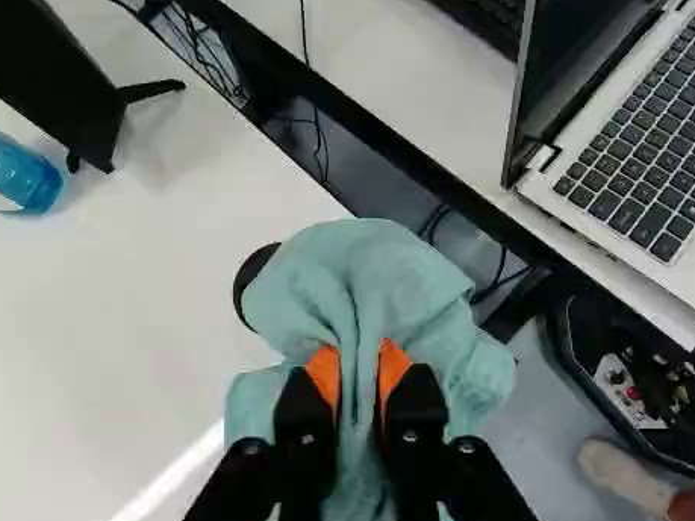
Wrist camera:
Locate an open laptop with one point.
<676, 112>
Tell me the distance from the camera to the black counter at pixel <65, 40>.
I can't tell, because I don't see any black counter.
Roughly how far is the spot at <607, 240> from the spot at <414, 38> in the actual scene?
The vector from the spot at <607, 240> to the spot at <414, 38> has a length of 28.0 cm.
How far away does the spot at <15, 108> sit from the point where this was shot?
By my estimate, the spot at <15, 108> is 27.1 cm from the camera.
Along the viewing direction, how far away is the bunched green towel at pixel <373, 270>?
From where the picture was taken, the bunched green towel at pixel <373, 270> is about 16.5 cm away.
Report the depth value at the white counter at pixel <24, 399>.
The camera is separated from the white counter at pixel <24, 399> by 32.6 cm.
